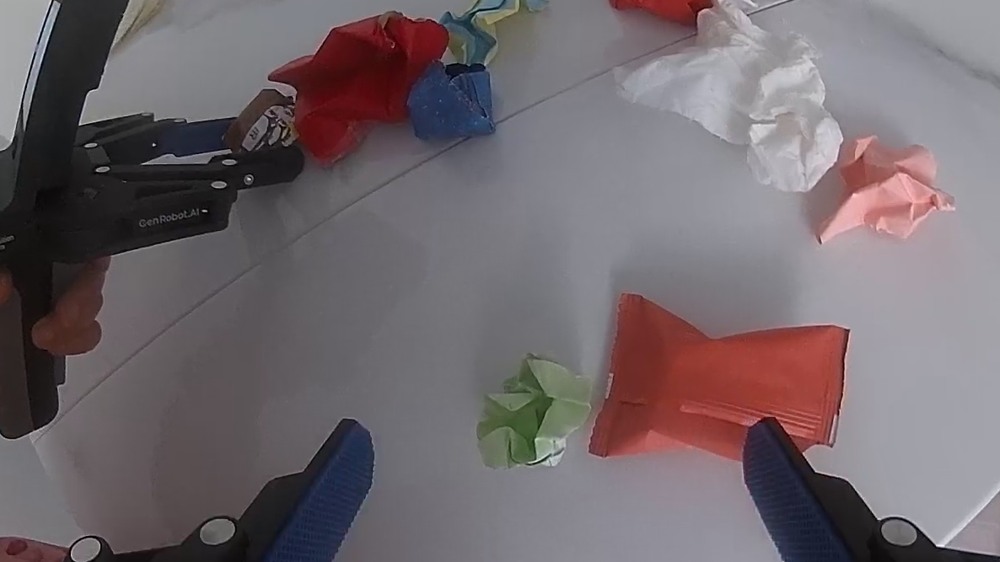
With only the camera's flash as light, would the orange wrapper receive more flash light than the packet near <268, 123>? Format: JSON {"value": "yes"}
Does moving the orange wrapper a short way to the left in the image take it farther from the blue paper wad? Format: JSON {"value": "no"}
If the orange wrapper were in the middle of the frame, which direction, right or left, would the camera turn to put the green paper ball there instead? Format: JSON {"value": "left"}
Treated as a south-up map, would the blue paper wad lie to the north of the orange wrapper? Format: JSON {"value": "no"}
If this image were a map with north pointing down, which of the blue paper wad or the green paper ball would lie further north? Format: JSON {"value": "the green paper ball"}
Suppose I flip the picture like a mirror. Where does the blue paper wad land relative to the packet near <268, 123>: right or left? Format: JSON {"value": "left"}
